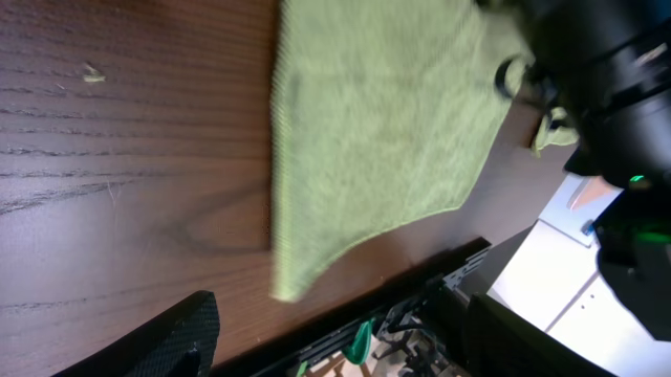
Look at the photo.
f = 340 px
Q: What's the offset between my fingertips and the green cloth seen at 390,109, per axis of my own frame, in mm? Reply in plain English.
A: The fingertips need to go 39 millimeters to the right, 15 millimeters up and 178 millimeters forward.
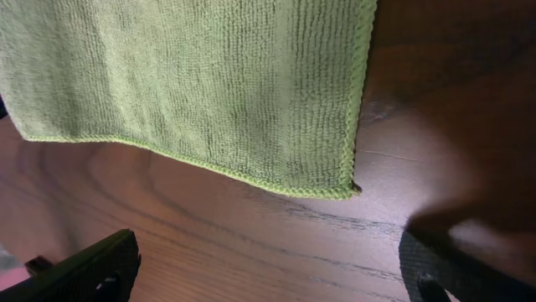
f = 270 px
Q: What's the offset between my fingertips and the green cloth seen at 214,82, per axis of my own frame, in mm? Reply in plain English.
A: The fingertips need to go 22 millimeters to the left, 48 millimeters up and 48 millimeters forward.
